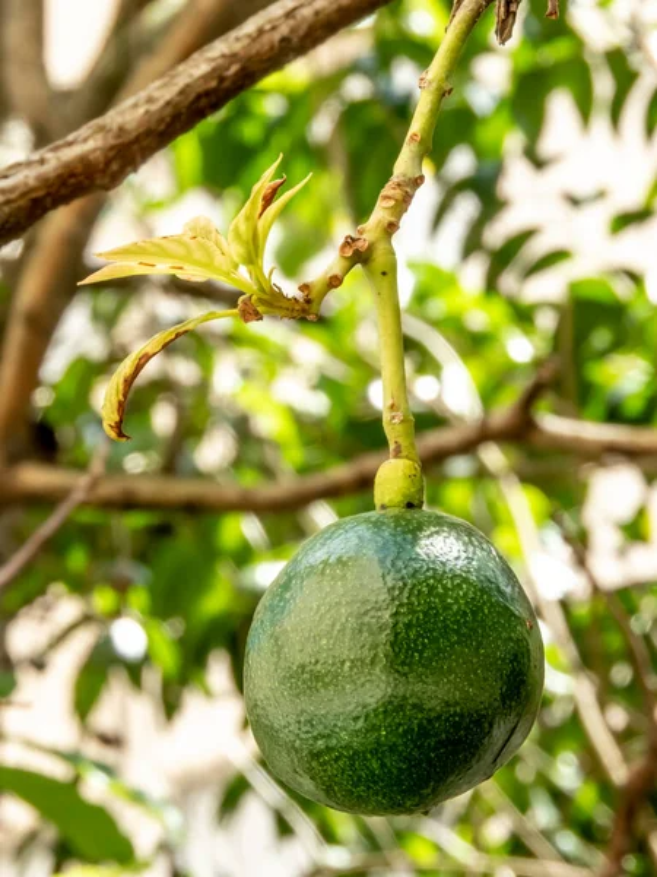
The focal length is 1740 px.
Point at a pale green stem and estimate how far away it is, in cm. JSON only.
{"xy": [393, 352], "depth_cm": 53.3}
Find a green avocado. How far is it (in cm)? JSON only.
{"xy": [393, 662], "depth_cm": 53.3}
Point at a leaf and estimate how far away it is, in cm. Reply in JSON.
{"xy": [175, 257], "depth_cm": 51.3}
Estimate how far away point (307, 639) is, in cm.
54.3
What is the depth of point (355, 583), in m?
0.547
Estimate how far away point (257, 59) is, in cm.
64.9
